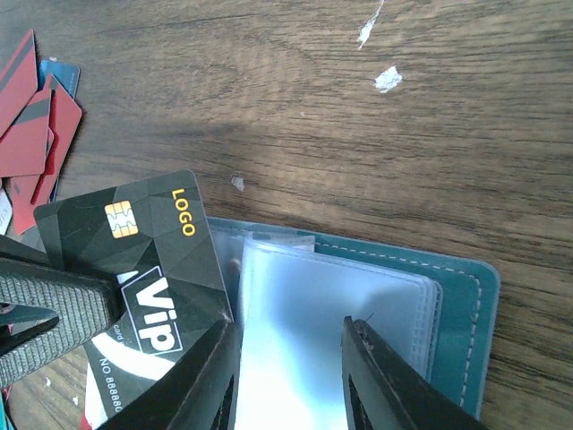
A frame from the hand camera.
From the camera, which is not to the left of the other, the dark card located at <140, 235> or the red card located at <19, 76>?
Answer:
the dark card
If the aim is to nudge the dark card located at <140, 235> so it ends up further from the red card located at <19, 76>, should the gripper contact the dark card located at <140, 235> on its left or right side from the camera's perspective?
Answer:
left
Were both items moved onto the same ray from the camera without changing their distances, which would be the occluded one, the red card located at <19, 76> or the dark card located at <140, 235>?
Answer:
the red card
First claim: the red card located at <19, 76> is closer to the camera than the dark card located at <140, 235>. Second claim: the dark card located at <140, 235> is closer to the camera than the red card located at <19, 76>. Which should be accepted, the second claim or the first claim?
Answer:
the second claim
